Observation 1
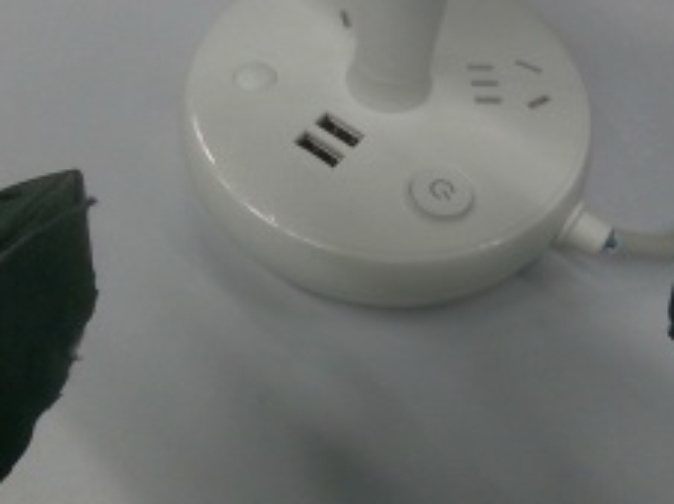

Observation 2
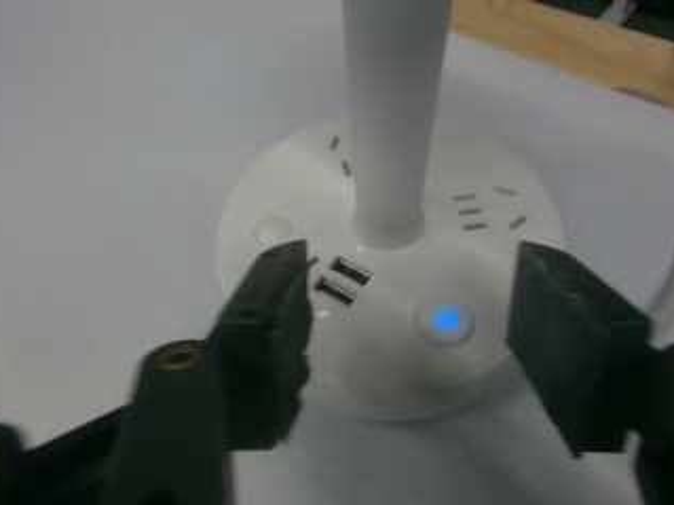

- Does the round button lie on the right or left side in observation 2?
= right
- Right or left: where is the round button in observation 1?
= right
